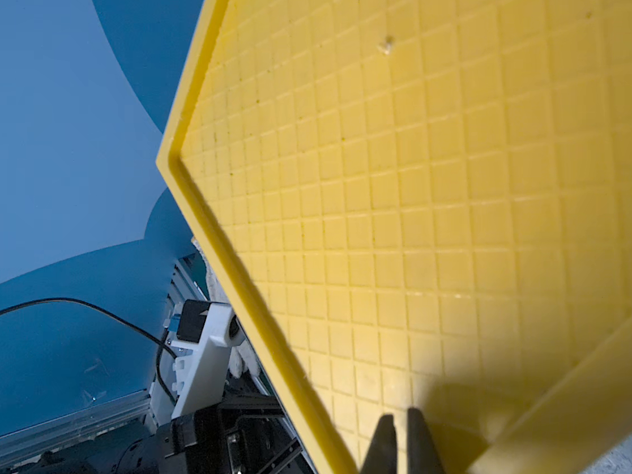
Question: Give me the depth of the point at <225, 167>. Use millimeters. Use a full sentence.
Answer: Looking through the camera, the point at <225, 167> is about 165 millimeters away.

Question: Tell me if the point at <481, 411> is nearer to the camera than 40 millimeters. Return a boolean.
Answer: False

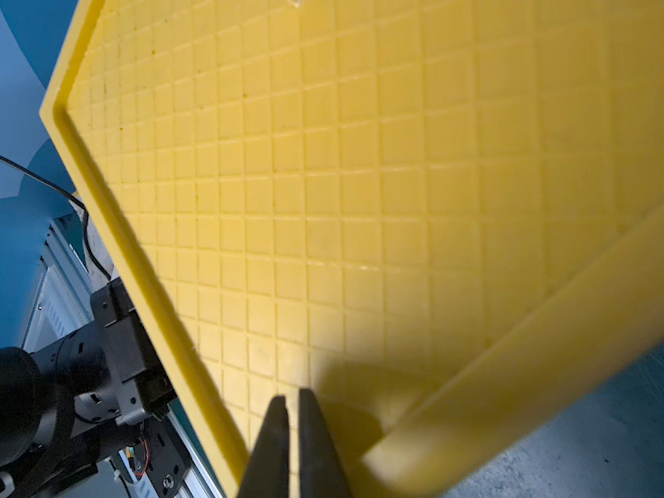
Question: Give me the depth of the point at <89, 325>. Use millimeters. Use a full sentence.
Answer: Looking through the camera, the point at <89, 325> is about 227 millimeters away.

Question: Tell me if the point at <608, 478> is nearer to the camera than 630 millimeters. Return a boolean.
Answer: True

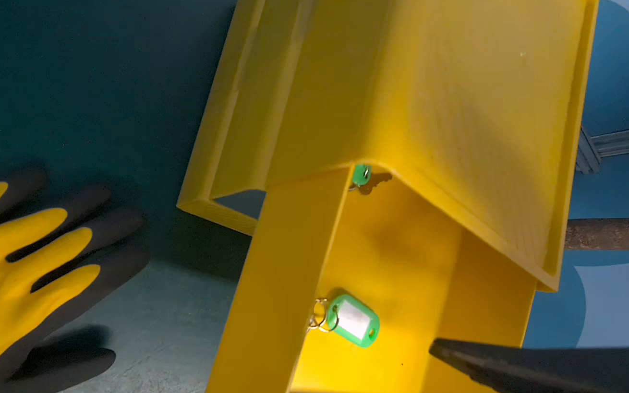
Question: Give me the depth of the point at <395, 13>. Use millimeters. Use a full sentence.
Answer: Looking through the camera, the point at <395, 13> is about 118 millimeters away.

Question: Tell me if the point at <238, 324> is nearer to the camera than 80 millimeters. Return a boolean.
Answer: False

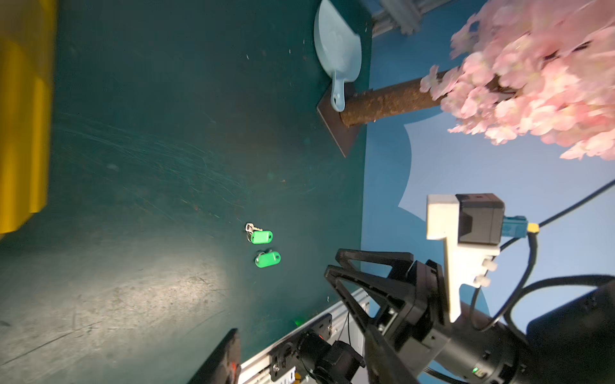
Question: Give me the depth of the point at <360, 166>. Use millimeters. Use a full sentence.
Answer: Looking through the camera, the point at <360, 166> is about 606 millimeters away.

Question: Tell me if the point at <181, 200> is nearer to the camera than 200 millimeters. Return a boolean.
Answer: False

